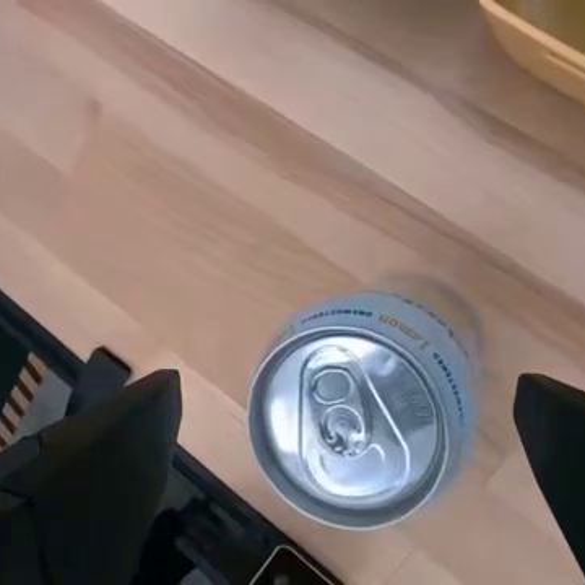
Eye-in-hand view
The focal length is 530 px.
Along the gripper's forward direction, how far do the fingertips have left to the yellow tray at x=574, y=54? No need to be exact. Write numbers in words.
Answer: sixty-two millimetres
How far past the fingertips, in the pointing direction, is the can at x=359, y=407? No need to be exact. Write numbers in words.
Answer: fourteen millimetres
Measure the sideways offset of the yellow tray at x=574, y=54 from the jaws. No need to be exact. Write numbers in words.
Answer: sixty-five millimetres right
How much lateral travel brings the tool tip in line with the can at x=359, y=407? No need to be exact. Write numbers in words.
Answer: five millimetres right
